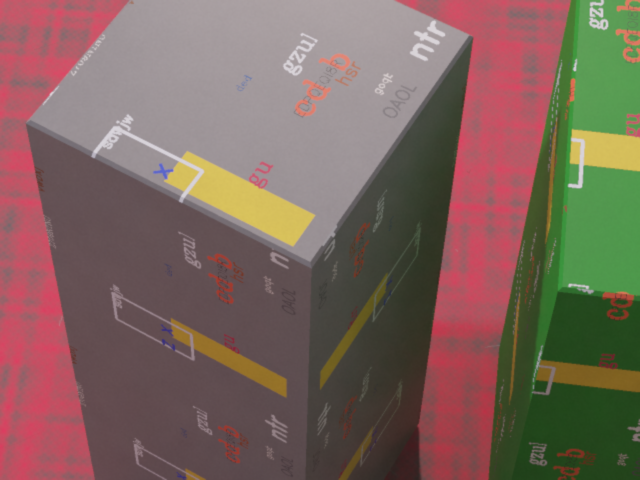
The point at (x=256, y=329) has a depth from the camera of 40.7 cm.
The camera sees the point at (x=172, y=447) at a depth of 48.7 cm.
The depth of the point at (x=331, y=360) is 42.4 cm.
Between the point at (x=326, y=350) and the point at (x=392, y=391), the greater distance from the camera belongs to the point at (x=392, y=391).
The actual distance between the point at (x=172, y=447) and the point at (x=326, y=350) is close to 8.8 cm.
